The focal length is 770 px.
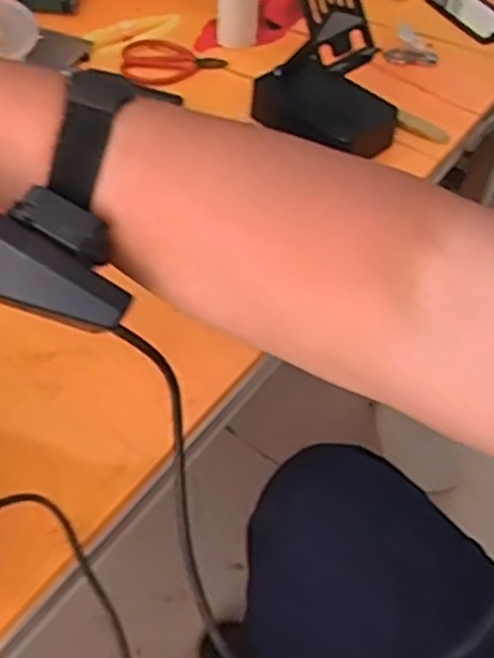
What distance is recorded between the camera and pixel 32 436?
47.0cm

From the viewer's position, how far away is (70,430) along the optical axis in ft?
1.557

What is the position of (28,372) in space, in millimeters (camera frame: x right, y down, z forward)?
(-140, 27, 499)

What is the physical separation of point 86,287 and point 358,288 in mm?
106

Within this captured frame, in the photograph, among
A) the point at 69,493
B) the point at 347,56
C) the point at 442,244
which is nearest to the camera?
the point at 442,244

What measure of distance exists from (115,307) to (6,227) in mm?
53

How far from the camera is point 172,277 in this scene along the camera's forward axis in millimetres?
316

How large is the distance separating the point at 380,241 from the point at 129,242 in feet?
0.333

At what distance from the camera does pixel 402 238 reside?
28.6 centimetres

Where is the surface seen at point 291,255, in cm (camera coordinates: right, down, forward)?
(1.7, -2.9, 29.5)

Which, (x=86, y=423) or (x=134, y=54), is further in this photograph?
(x=134, y=54)

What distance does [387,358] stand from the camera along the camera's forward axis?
296 millimetres

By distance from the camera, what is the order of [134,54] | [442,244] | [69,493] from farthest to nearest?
[134,54] > [69,493] > [442,244]

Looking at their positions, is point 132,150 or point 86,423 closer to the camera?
point 132,150

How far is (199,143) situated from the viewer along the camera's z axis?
0.296m

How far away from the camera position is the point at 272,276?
301 millimetres

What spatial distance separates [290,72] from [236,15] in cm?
13.6

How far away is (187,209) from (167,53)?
52.9 cm

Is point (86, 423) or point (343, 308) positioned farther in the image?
point (86, 423)

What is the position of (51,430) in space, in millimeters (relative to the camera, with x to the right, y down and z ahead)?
(-118, 60, 474)

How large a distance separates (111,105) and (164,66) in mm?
483

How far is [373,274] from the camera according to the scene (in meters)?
0.289

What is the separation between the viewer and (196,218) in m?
0.298
